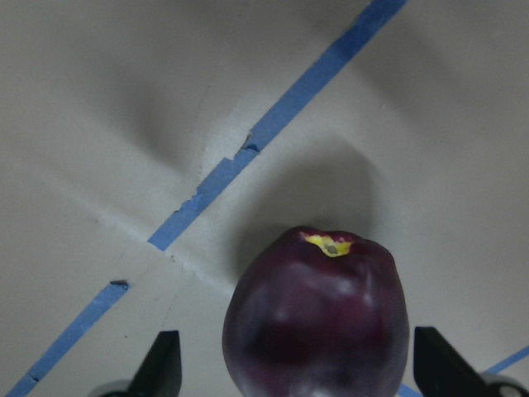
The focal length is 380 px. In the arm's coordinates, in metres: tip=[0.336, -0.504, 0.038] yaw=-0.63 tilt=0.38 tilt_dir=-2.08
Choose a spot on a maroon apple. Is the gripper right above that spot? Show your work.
Maroon apple: pixel (316, 327)
Where the gripper would land: (294, 336)
Gap right in the picture ≈ 0.006 m
Gap up in the picture ≈ 0.018 m
Picture right, in the arm's axes = (cos(yaw), sin(yaw)) = (cos(-0.63), sin(-0.63)) = (0.808, -0.589)
Picture up, in the arm's axes = (-sin(yaw), cos(yaw)) = (0.589, 0.808)
Move = gap right · picture right + gap up · picture up = 0.006 · (0.808, -0.589) + 0.018 · (0.589, 0.808) = (0.015, 0.011) m
New position = tip + move = (0.336, -0.504) + (0.015, 0.011) = (0.351, -0.493) m
Length of the move = √(0.015² + 0.011²) = 0.019 m
Lined up (within 0.02 m)? 0.019 < 0.02, so yes
